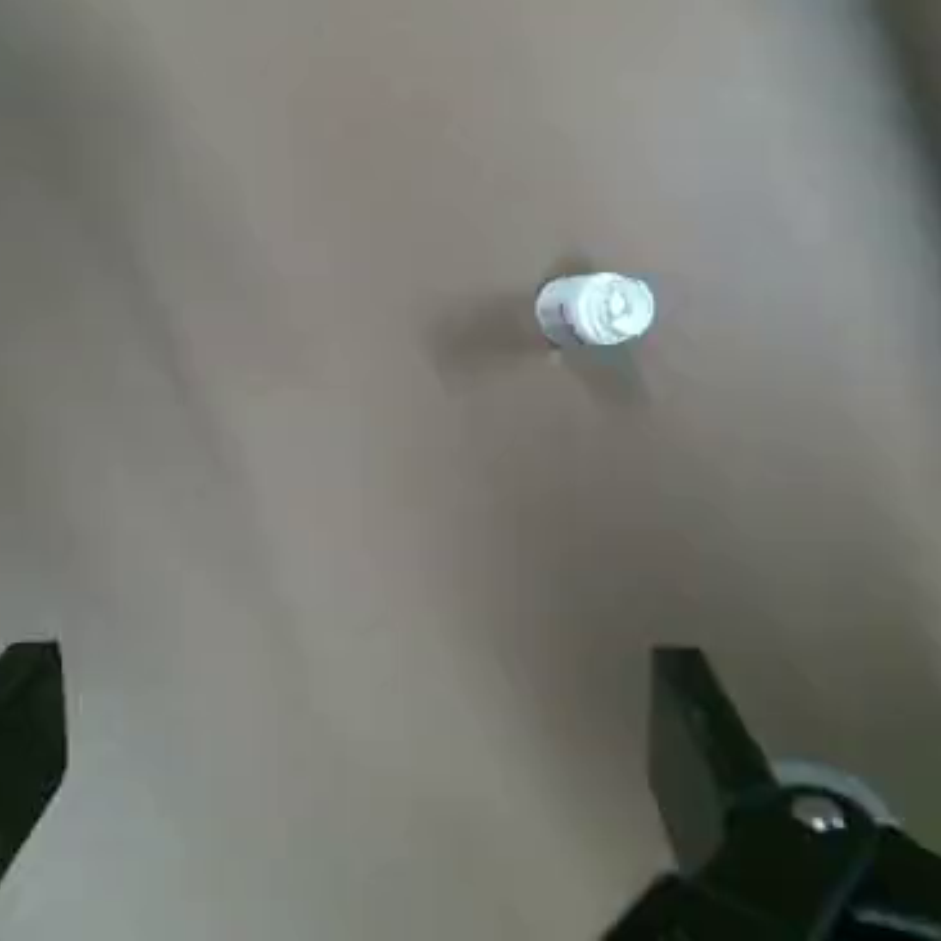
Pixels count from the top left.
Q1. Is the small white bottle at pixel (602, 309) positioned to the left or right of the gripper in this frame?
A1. Right.

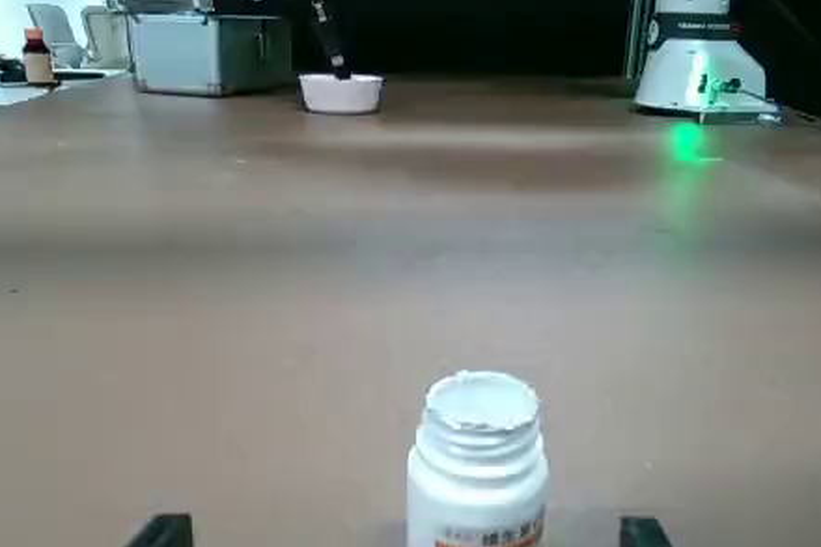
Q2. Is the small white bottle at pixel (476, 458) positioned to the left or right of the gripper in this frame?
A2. Right.

